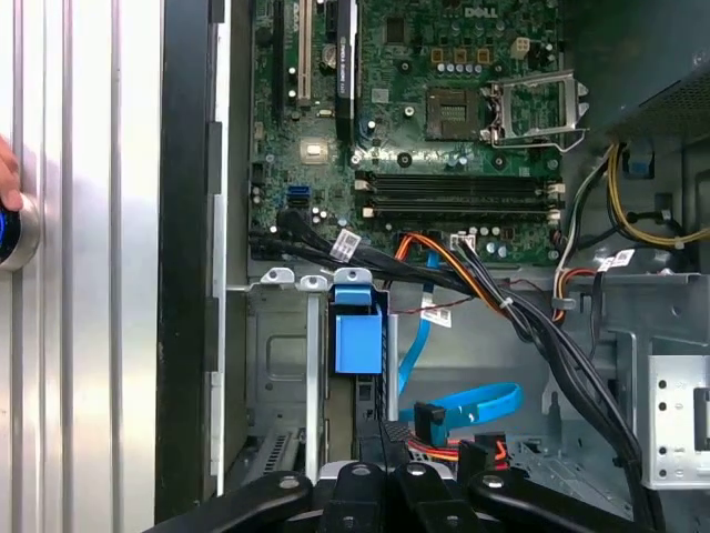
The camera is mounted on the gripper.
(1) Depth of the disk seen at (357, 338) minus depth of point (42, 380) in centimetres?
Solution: -15.3 centimetres
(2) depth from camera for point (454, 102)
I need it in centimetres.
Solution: 34.5 centimetres
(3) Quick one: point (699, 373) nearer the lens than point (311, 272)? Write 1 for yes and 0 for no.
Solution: 1
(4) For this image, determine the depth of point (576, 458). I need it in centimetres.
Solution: 32.5 centimetres
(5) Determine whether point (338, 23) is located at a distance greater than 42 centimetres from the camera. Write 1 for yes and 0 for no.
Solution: 0
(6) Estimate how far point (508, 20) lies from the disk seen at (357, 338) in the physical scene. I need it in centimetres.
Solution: 30.1 centimetres
